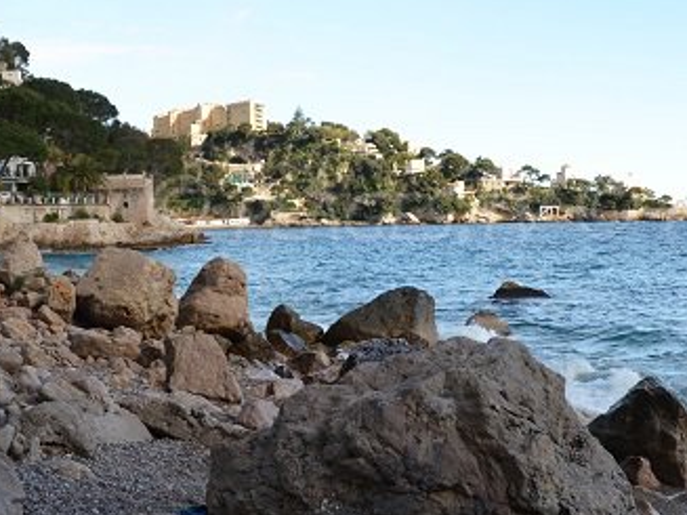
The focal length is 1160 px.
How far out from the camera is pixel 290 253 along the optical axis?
7490cm

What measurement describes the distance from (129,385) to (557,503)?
7.55 meters

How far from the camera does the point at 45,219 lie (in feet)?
242

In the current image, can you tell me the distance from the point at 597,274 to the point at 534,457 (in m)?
46.1

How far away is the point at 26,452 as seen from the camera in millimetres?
7906

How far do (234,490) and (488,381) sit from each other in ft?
4.85

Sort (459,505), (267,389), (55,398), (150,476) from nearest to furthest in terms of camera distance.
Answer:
(459,505), (150,476), (55,398), (267,389)

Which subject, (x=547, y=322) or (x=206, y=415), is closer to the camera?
(x=206, y=415)

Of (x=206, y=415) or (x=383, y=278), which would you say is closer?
(x=206, y=415)

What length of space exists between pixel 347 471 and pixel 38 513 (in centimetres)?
196

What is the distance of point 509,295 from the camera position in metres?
36.2

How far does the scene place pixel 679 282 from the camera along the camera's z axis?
4468cm

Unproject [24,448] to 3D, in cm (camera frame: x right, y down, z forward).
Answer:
(-222, 133, 790)

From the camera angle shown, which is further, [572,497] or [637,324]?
[637,324]

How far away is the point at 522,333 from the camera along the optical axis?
1037 inches

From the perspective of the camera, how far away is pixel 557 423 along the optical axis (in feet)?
20.8

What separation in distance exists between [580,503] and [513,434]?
0.49 meters

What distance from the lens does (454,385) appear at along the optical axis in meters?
6.13

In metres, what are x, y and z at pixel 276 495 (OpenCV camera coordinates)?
(-0.36, 1.25, 6.12)

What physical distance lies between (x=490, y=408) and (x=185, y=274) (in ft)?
145

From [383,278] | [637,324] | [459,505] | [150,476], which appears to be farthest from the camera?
[383,278]

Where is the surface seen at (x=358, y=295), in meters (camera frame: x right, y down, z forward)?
(0.46, 1.21, 37.29)

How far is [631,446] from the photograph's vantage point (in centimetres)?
1199
